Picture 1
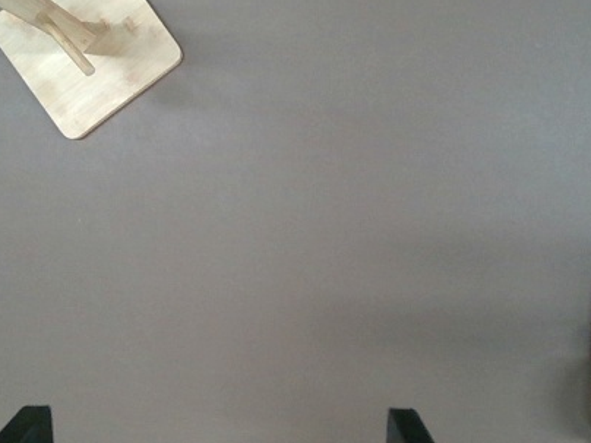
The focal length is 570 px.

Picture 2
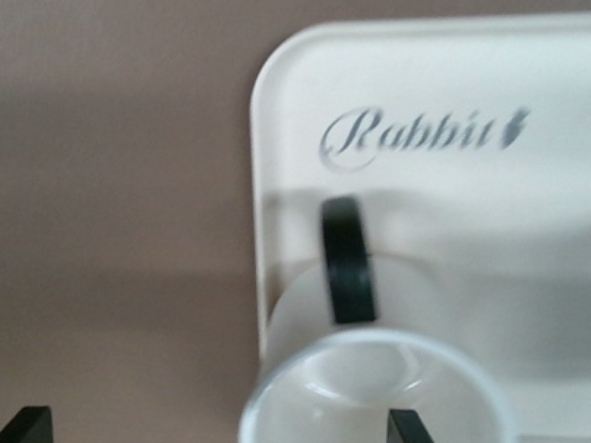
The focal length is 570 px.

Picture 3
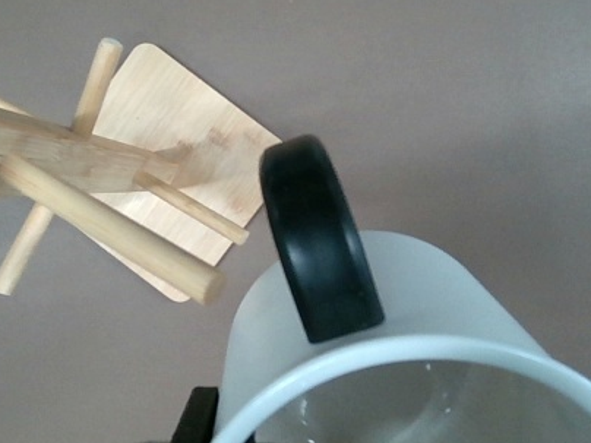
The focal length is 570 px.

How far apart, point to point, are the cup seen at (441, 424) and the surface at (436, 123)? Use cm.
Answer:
32.4 centimetres
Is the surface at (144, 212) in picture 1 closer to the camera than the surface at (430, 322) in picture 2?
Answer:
no
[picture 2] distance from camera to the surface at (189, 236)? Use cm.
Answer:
27.3 centimetres
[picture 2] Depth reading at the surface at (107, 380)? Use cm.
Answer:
30.1 centimetres
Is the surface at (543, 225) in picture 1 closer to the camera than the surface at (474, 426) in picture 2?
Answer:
no
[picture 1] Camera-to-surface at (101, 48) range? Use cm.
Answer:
60.6 centimetres
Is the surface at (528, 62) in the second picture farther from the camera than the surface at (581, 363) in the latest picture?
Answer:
no
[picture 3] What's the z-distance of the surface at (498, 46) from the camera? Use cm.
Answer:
47.9 centimetres
